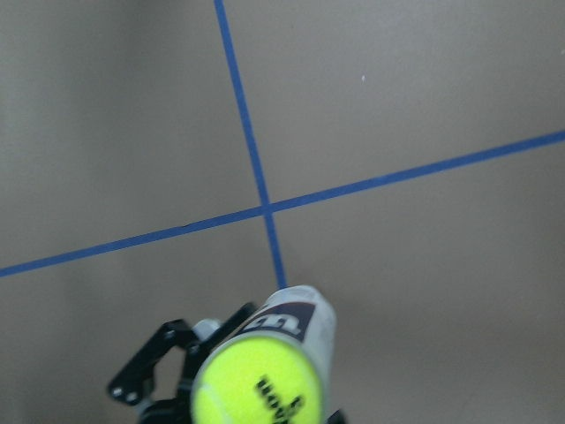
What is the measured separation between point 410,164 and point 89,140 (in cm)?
36.3

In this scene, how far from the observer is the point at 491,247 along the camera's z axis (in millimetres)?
405

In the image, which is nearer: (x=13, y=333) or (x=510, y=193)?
(x=510, y=193)

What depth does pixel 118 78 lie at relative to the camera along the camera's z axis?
47.3cm

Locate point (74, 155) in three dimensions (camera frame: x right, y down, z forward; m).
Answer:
(-0.244, -0.065, 0.478)

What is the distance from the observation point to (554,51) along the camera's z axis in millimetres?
402

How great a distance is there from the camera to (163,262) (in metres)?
0.456

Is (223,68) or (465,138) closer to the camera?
(465,138)

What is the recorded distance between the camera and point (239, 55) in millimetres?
452

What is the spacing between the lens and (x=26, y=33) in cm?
49.5

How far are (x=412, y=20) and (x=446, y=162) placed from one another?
6.00 inches

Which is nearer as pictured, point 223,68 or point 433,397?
point 433,397

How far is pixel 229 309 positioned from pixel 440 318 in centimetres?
22.0

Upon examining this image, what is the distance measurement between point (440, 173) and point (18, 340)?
0.515 m

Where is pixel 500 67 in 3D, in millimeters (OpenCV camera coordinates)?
(220, -144, 409)

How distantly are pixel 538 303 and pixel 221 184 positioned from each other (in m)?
0.343

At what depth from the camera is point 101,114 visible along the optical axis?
0.475 metres

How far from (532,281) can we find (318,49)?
32.1cm

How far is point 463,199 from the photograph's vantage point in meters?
0.410

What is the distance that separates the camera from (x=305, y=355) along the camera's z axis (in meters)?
0.224

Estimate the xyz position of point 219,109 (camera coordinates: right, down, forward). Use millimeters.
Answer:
(-70, -112, 453)
